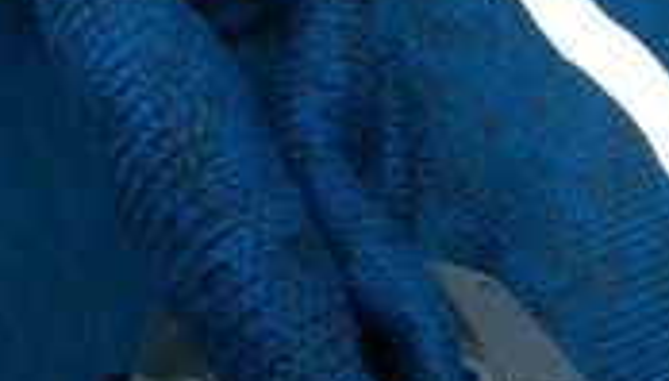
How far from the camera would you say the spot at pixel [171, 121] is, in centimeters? The spot at pixel [171, 121] sits about 8.2 centimeters away.
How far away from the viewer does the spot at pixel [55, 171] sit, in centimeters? Approximately 14.6 centimeters.
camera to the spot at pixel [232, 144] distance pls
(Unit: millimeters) Depth: 83 millimeters.
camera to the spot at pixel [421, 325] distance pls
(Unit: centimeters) That's 8.4 centimeters.
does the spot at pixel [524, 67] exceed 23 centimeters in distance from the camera no
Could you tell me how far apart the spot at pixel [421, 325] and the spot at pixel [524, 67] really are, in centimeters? roughly 6.6 centimeters
